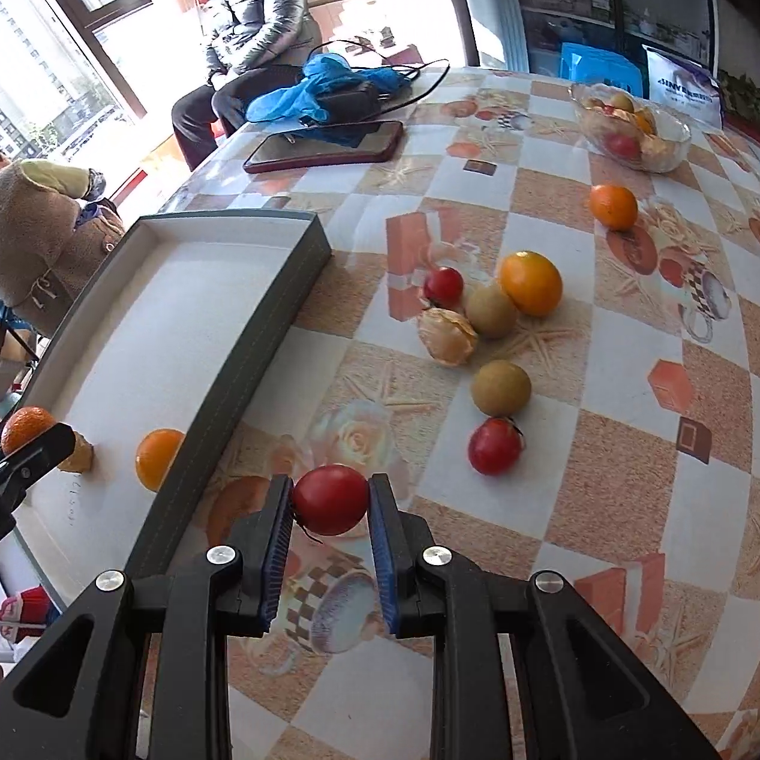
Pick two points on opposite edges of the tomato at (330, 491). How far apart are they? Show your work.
Physical size ≈ 2.4 cm
Edges: (330, 463), (330, 536)
Size in the image = 536 − 463 = 73 px
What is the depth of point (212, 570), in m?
0.070
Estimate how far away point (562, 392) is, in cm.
15.5
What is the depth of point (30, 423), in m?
0.149
